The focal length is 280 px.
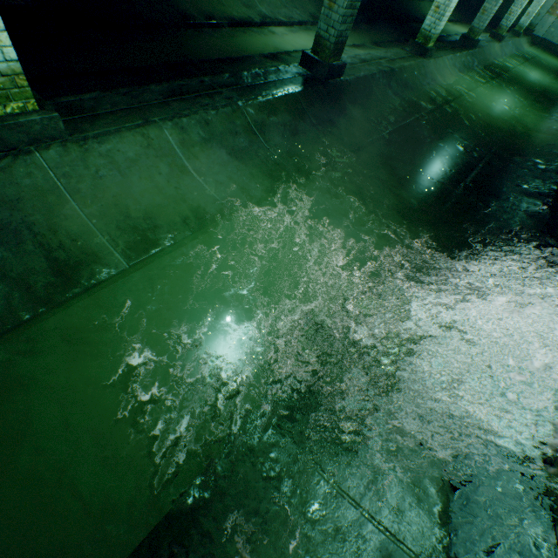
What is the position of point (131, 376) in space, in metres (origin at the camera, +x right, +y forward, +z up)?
(-1.11, 2.10, -0.73)

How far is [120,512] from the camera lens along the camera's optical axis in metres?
1.68

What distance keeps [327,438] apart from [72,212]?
2.90 meters

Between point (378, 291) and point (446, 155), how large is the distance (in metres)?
4.50

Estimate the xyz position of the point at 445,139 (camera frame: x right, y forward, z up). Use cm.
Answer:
(370, 621, 312)

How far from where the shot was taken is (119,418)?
194 centimetres

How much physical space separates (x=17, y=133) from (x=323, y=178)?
3431 mm

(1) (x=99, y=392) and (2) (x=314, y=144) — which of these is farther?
(2) (x=314, y=144)

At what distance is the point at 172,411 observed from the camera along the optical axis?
2035 mm

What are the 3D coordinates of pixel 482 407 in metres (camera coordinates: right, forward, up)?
(1.49, 2.04, -0.94)

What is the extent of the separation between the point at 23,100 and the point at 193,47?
15.6ft

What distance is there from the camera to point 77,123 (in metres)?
2.85

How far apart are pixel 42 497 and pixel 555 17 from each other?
30990 mm

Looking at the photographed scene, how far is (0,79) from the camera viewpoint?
85.7 inches

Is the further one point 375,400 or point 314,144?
point 314,144

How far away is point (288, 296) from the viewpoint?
285cm

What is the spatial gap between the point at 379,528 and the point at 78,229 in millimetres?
3202

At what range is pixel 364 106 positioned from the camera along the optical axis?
560 cm

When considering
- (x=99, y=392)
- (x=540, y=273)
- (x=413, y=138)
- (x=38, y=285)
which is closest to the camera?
(x=99, y=392)

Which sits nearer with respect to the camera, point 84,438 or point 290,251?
point 84,438

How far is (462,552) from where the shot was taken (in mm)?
1370

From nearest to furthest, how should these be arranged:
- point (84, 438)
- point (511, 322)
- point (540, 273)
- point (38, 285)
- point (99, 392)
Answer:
point (84, 438) < point (99, 392) < point (38, 285) < point (511, 322) < point (540, 273)

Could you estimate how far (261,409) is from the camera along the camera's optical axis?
207 centimetres
